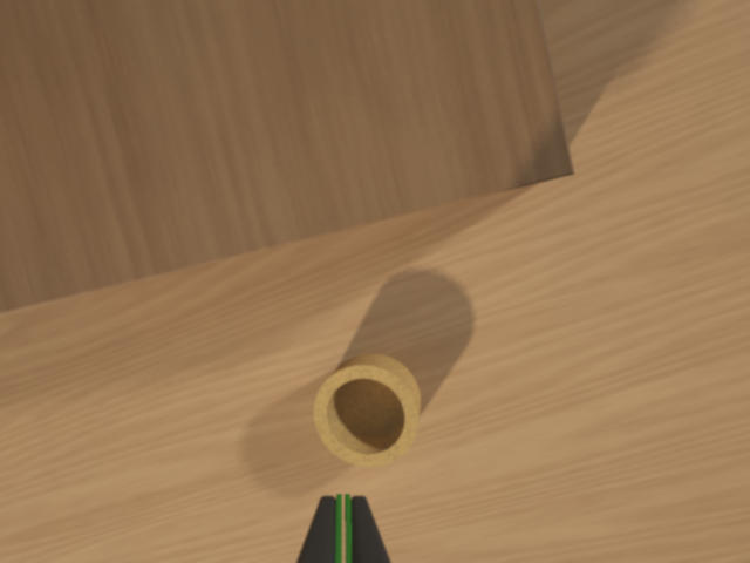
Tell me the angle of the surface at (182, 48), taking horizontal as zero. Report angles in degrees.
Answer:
0
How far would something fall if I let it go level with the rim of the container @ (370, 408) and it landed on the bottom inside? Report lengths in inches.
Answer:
0.4
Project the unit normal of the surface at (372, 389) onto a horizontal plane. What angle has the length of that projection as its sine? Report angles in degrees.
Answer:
0
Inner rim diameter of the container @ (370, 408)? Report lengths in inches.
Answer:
0.9
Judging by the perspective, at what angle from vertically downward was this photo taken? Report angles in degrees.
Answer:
13
